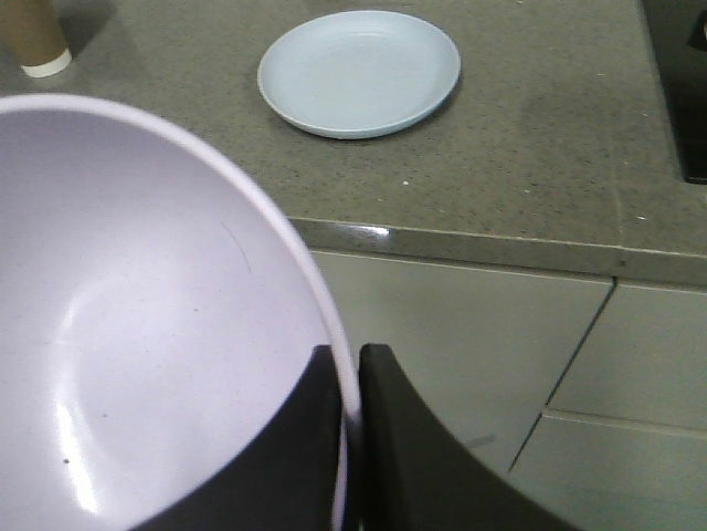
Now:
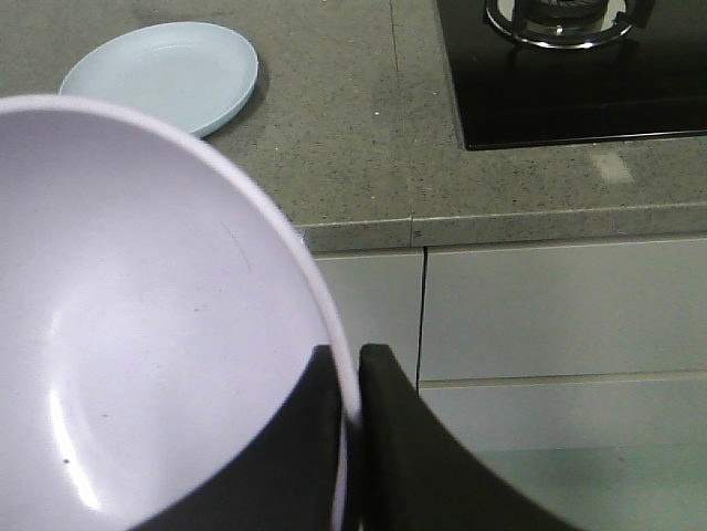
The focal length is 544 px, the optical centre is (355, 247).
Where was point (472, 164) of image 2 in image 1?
[691, 198]
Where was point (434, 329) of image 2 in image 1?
[594, 363]
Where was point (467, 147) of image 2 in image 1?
[686, 179]
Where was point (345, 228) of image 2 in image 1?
[544, 246]
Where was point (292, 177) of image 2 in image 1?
[487, 184]
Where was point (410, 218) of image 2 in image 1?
[620, 246]
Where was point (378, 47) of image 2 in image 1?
[580, 57]
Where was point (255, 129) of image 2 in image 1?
[448, 129]
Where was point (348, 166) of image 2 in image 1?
[549, 180]
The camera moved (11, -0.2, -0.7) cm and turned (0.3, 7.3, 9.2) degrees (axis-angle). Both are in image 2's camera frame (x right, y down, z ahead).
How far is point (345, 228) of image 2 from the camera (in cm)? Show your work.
Same point in image 1: (544, 246)
Lens distortion: small
Without the rotation = (544, 246) rotated by (-0.3, -7.3, -9.2) degrees = (467, 225)
Parallax in x = 467 - 345 = 122 px
Pixels from centre = 467 - 355 = 112 px
Depth = (focal length * move right - pixels from centre * move ahead) / parallax = (544 * 11 - 112 * (-0.7)) / 122 = (5984 - (-78.4)) / 122 = 6062.4 / 122 = 49.7 cm
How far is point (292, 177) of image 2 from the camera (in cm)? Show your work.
Same point in image 1: (487, 184)
Lens distortion: small
Without the rotation = (487, 184) rotated by (-0.3, -7.3, -9.2) degrees = (404, 174)
Parallax in x = 404 - 292 = 112 px
Pixels from centre = 404 - 355 = 49 px
Depth = (focal length * move right - pixels from centre * move ahead) / parallax = (544 * 11 - 49 * (-0.7)) / 112 = (5984 - (-34.3)) / 112 = 6018.3 / 112 = 53.7 cm
